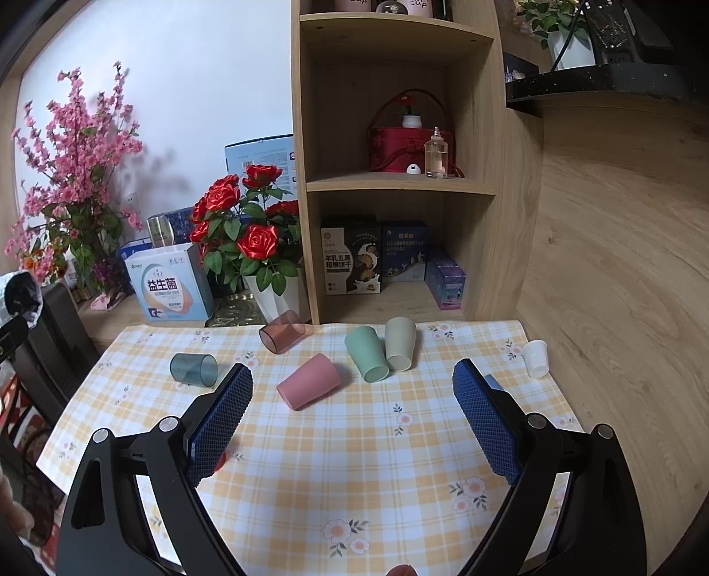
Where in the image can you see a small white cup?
(537, 358)
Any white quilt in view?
no
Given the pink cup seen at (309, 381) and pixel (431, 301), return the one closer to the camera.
Going with the pink cup seen at (309, 381).
